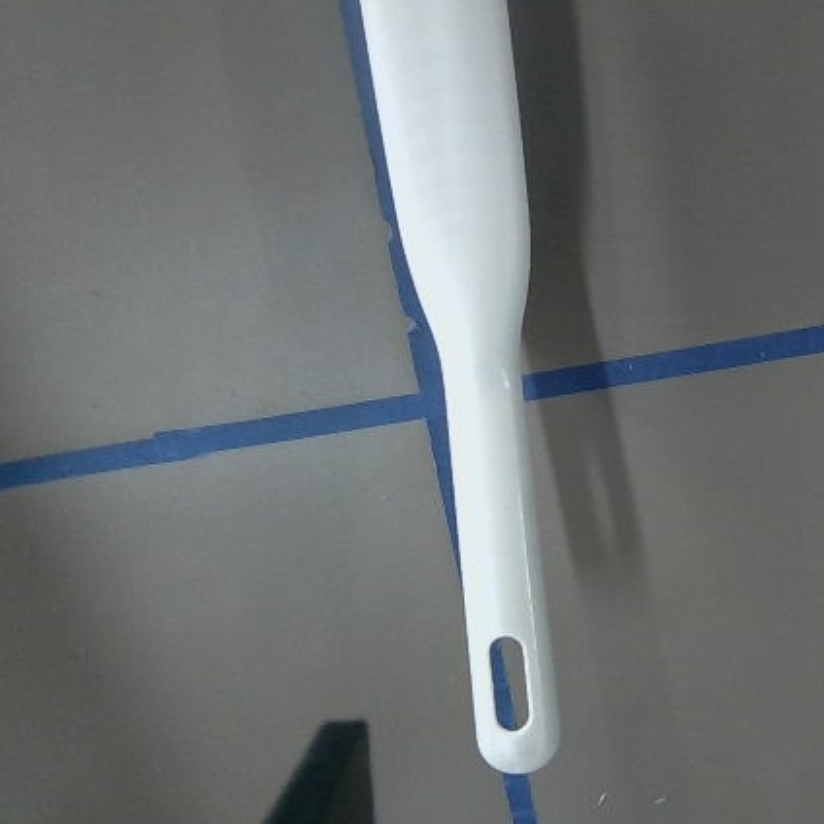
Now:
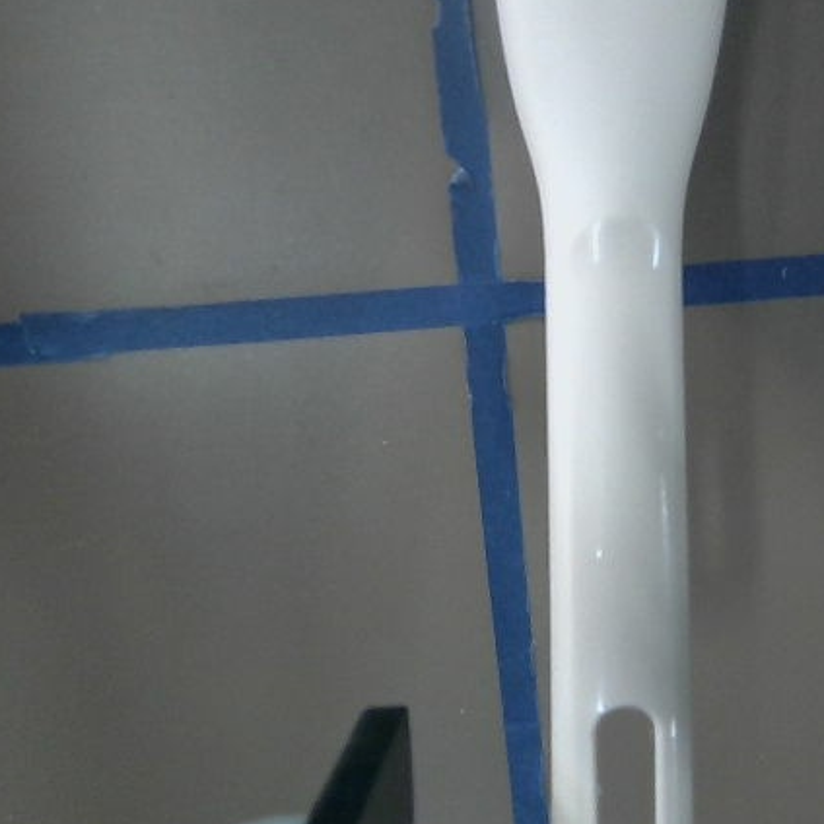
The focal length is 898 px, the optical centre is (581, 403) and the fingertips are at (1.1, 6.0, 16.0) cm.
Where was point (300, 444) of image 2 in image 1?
[330, 503]
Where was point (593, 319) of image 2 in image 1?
[472, 421]
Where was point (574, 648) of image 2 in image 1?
[475, 604]
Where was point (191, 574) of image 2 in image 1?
[266, 594]
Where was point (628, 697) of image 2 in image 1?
[505, 630]
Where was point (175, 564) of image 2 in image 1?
[256, 588]
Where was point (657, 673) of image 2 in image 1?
[522, 615]
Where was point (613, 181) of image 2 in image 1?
[475, 343]
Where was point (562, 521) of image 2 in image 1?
[465, 534]
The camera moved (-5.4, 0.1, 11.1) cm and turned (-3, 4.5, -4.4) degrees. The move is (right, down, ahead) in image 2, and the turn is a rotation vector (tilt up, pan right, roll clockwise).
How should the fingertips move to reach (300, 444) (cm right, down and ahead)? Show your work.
Same point in image 1: (330, 503)
Lens distortion: small
Corrected for the turn = (330, 503) rotated by (3, -4.5, 4.4) degrees = (248, 435)
Shift in x = 248 − 300 = -52 px
Pixels from centre = 248 − 581 = -333 px
Depth = (focal length × move right − pixels from centre × move ahead) ÷ shift = (898 × (-5.4) − (-333) × 11.1) ÷ (-52) = (-4849.2 − (-3696.3)) ÷ (-52) = -1152.9 ÷ (-52) = 22.2 cm
Right of the camera = (x − centre x) × depth ÷ focal length = (300 − 581) × 22.2 ÷ 898 = -6.9 cm
Down from the camera = (y − centre y) × depth ÷ focal length = (444 − 403) × 22.2 ÷ 898 = 1.0 cm
Offset = (right, down, depth) − fingertips = (-6.9, 1.0, 22.2) − (1.1, 6.0, 16.0) = (-8.0, -5.0, 6.2) cm
Would closing now pinch that exact spot? no
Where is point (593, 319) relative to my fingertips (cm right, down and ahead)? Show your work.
Same point in image 1: (472, 421)
Lens distortion: small
Corrected for the turn = (472, 421) rotated by (3, -4.5, 4.4) degrees = (400, 363)
Shift in x = 400 − 593 = -193 px
Pixels from centre = 400 − 581 = -181 px
Depth = (focal length × move right − pixels from centre × move ahead) ÷ shift = (898 × (-5.4) − (-181) × 11.1) ÷ (-193) = (-4849.2 − (-2009.1)) ÷ (-193) = -2840.1 ÷ (-193) = 14.7 cm
Right of the camera = (x − centre x) × depth ÷ focal length = (593 − 581) × 14.7 ÷ 898 = 0.2 cm
Down from the camera = (y − centre y) × depth ÷ focal length = (319 − 403) × 14.7 ÷ 898 = -1.4 cm
Offset = (right, down, depth) − fingertips = (0.2, -1.4, 14.7) − (1.1, 6.0, 16.0) = (-0.9, -7.4, -1.3) cm
Would closing now pinch that exact spot? no
